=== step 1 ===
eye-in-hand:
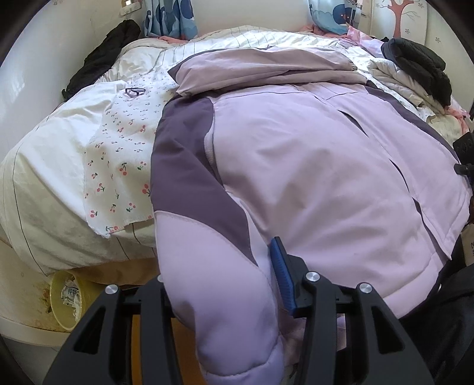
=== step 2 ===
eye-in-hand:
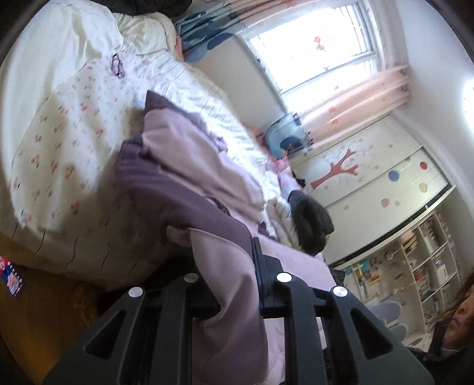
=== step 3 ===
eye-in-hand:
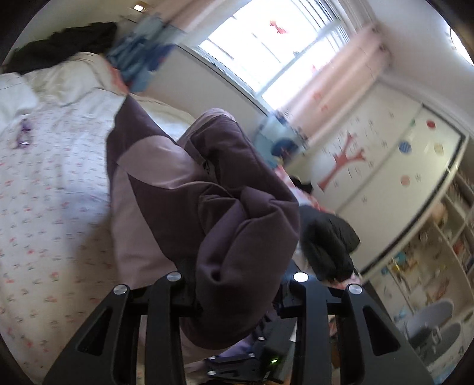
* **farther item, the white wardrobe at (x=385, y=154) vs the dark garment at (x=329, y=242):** The white wardrobe
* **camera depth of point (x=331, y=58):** 100.3 cm
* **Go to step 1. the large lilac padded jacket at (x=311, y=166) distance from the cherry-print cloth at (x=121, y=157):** 23.7 cm
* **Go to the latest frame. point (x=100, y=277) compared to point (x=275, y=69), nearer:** Point (x=100, y=277)
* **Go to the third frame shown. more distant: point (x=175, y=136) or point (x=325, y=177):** Point (x=325, y=177)
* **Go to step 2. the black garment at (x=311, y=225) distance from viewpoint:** 81.2 cm
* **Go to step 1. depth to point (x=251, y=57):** 27.0 cm
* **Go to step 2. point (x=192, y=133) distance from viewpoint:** 34.5 cm
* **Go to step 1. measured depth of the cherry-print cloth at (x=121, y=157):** 21.8 cm
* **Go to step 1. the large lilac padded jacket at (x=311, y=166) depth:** 13.1 cm
